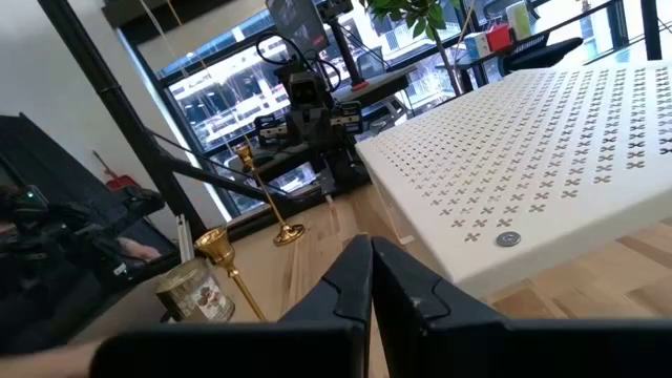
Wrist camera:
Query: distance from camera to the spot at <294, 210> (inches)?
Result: That's 30.4 in.
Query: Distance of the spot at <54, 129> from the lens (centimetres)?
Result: The depth is 297.9 cm.
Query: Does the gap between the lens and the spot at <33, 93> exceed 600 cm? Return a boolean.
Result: False
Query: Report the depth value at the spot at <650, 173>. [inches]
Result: The camera is 5.6 in from the spot at <650, 173>.
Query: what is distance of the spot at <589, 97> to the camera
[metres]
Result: Around 0.252 m.
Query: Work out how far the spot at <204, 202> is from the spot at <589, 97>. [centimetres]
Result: Best guess: 352.3 cm.
